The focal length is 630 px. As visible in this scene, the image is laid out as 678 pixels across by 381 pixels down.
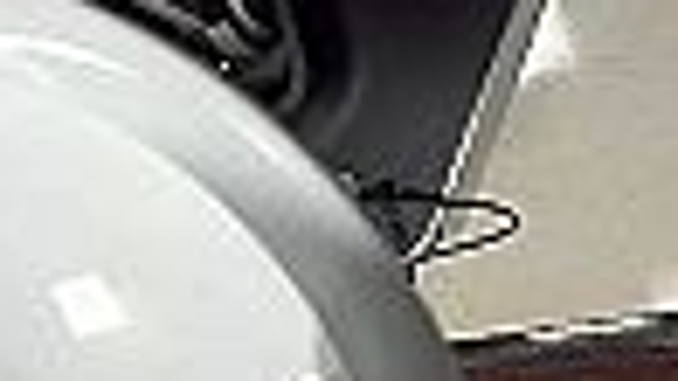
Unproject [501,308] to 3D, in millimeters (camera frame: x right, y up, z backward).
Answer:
(200, -145, -820)

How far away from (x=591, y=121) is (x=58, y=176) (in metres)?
0.676

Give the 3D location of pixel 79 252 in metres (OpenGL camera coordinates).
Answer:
(-0.064, -0.015, -0.150)

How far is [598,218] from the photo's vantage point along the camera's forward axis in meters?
0.753

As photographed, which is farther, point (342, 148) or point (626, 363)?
point (626, 363)

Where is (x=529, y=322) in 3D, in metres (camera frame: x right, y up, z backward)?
(0.232, -0.161, -0.818)

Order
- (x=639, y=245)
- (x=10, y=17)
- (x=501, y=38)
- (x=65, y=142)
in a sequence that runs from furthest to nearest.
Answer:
(x=639, y=245) → (x=501, y=38) → (x=65, y=142) → (x=10, y=17)

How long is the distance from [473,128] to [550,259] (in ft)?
1.403

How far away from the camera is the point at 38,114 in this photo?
0.130 meters

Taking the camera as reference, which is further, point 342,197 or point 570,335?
point 570,335

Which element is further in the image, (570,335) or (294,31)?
(570,335)

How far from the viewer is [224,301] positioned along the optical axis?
14.5cm

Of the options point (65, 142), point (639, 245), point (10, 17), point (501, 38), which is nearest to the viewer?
point (10, 17)

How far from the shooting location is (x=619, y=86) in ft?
2.289

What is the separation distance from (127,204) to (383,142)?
0.286 meters

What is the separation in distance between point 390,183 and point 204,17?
16.3cm

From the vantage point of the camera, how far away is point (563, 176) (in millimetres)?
748

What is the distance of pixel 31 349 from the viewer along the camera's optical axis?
16.0 centimetres

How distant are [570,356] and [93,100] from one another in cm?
81.0

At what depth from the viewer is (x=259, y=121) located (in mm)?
109

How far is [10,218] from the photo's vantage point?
14.7 cm

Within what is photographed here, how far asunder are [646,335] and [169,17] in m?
0.686

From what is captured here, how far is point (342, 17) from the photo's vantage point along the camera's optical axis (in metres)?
0.407
